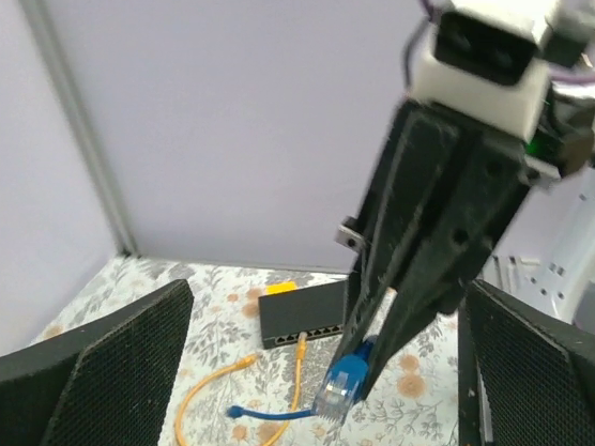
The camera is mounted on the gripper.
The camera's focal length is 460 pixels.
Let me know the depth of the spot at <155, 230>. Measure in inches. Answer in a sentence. The spot at <155, 230> lies at roughly 40.0 inches from the camera.
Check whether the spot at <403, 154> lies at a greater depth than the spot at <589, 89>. no
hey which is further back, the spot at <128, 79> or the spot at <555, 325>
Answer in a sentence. Comparing the spot at <128, 79> with the spot at <555, 325>, the object at greater depth is the spot at <128, 79>.
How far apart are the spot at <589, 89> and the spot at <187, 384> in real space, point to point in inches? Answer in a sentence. Between the spot at <589, 89> and the spot at <187, 384>, the distance is 24.7 inches.
